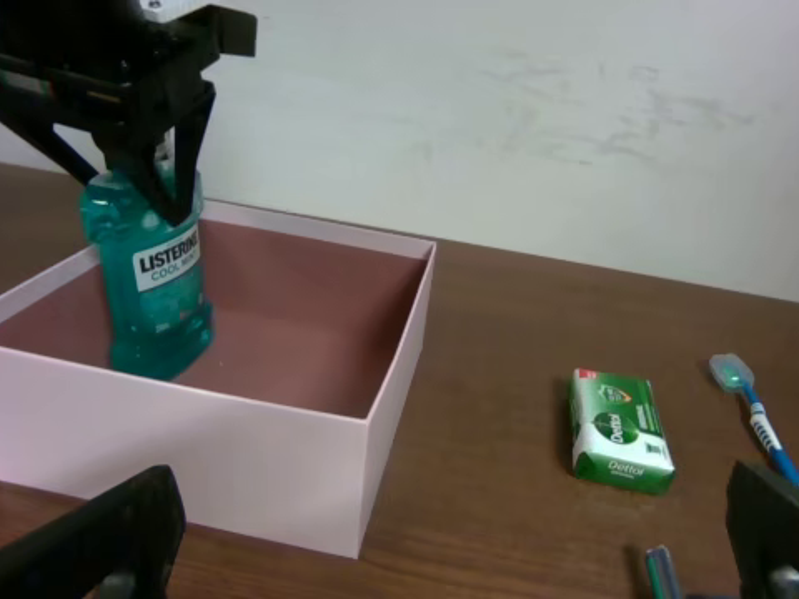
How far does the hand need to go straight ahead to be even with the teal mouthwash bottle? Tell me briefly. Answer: 0.211 m or so.
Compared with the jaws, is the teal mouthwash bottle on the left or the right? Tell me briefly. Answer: Looks like left.
